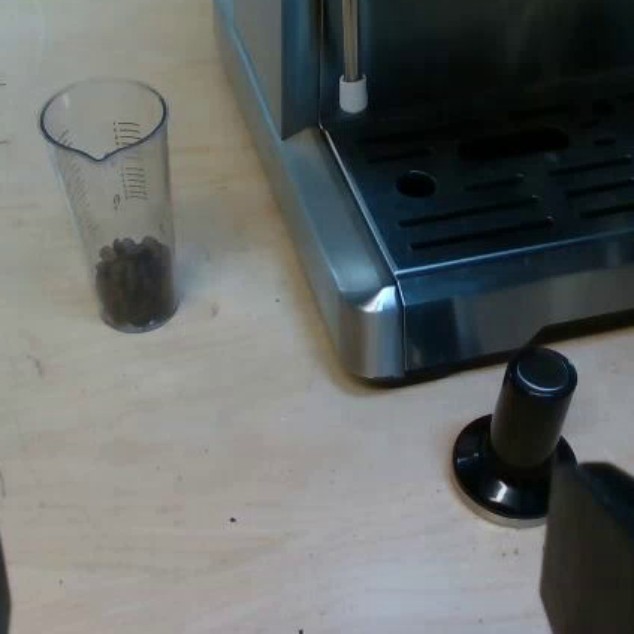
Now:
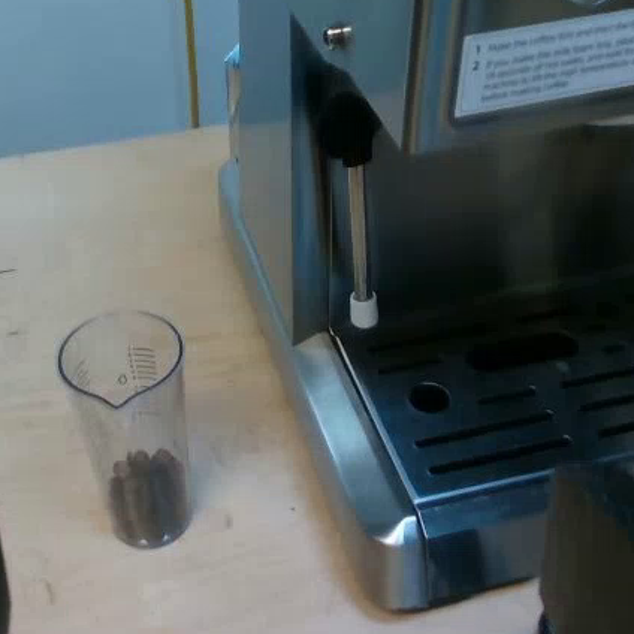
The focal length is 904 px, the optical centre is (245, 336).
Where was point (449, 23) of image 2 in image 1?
out of view
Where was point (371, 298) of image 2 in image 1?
[361, 79]
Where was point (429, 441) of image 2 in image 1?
[413, 222]
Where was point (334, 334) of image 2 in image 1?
[323, 128]
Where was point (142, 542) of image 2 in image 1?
[129, 326]
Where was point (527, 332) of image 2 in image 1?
[518, 127]
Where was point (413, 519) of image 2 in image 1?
[392, 288]
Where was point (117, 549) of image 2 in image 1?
[104, 332]
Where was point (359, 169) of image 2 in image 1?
out of view
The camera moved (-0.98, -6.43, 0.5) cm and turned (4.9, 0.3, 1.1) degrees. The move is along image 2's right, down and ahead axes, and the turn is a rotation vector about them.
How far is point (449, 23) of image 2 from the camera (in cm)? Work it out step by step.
Same point in image 1: out of view, so can't triangulate
Depth by eye ≈ 24.0 cm
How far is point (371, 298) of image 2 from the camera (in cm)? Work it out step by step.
Same point in image 1: (361, 79)
Lens distortion: small
Corrected for the turn = (361, 79) rotated by (-4.9, -0.3, -1.1) degrees = (350, 159)
Shift in y = 159 - 298 = -139 px
Pixels from centre = 159 - 336 = -177 px
Depth = (focal length · move down - pixels from centre · move ahead) / shift = (904 · (-6.43) - (-177) · 0.5) / (-139) = (-5812.72 - (-88.5)) / (-139) = -5724.22 / (-139) = 41.2 cm
